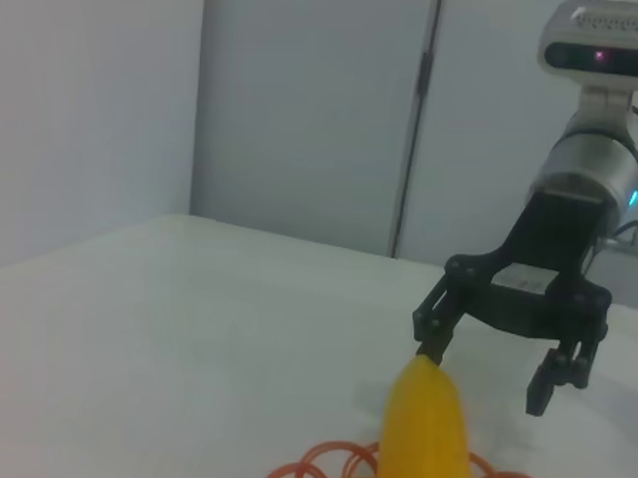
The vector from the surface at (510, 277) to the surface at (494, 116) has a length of 42.1cm.
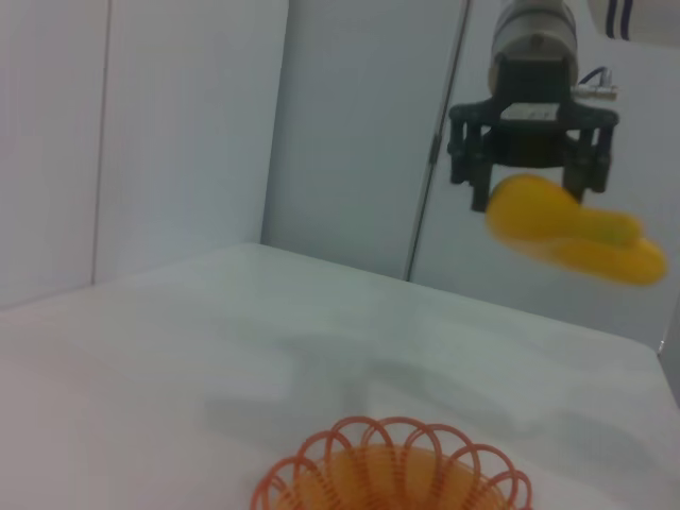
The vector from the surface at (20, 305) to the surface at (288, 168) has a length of 46.1cm.
